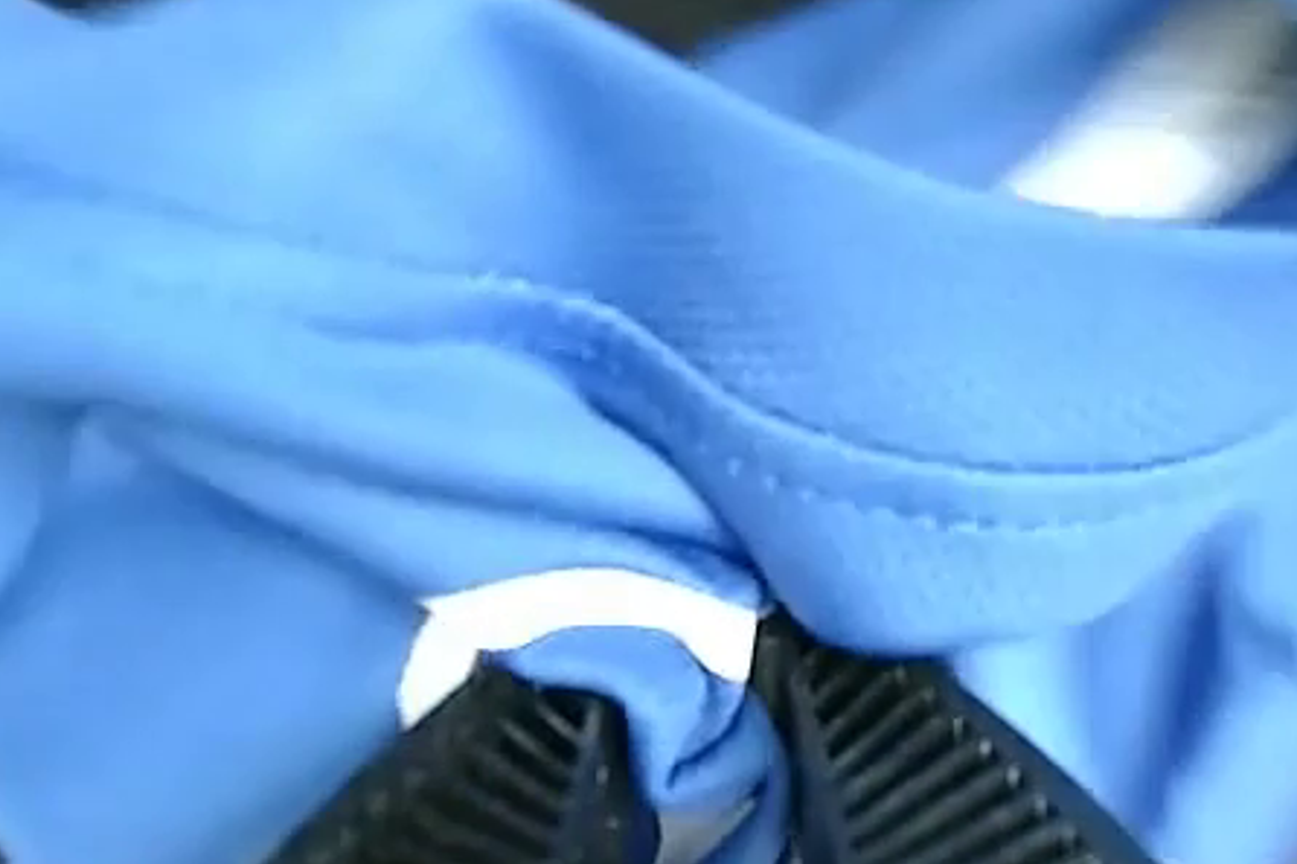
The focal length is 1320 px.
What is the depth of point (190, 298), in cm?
10.4
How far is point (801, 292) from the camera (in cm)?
10.5
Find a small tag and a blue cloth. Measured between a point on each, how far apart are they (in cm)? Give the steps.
Small tag: pixel (1173, 155), depth ≈ 11.8 cm
Blue cloth: pixel (367, 292), depth ≈ 10.6 cm
Offset in the image plane ≈ 6.9 cm
Depth offset = 11.8 - 10.6 = 1.2 cm
Total distance = sqrt(offset in the image plane^2 + depth offset^2) = sqrt(6.9^2 + 1.2^2) = 7.0 cm
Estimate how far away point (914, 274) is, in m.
0.105
